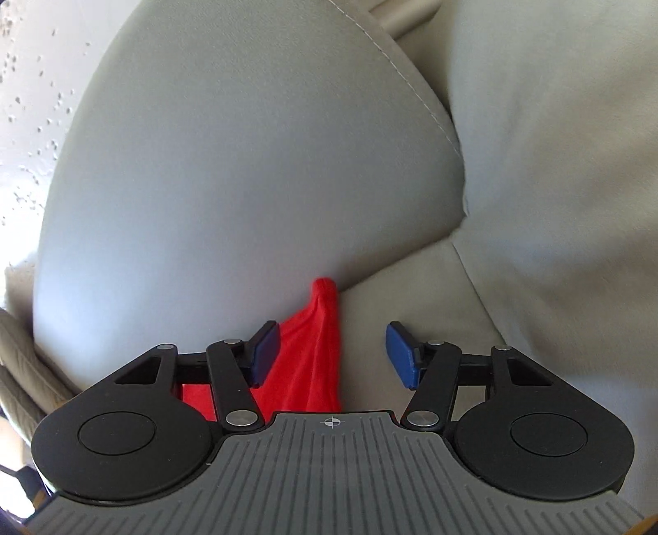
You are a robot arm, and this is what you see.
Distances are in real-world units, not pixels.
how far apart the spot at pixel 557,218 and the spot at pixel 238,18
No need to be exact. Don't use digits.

Eighteen centimetres.

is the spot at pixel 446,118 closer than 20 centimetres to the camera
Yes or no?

Yes.

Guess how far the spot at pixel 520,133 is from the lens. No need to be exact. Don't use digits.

Eleven centimetres.

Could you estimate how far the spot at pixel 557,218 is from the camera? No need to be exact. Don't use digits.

Nine centimetres.

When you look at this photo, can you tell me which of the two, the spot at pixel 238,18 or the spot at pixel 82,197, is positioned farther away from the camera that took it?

The spot at pixel 82,197.

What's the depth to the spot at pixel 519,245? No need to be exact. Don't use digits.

Eleven centimetres.

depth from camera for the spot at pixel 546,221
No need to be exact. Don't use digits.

Ten centimetres.

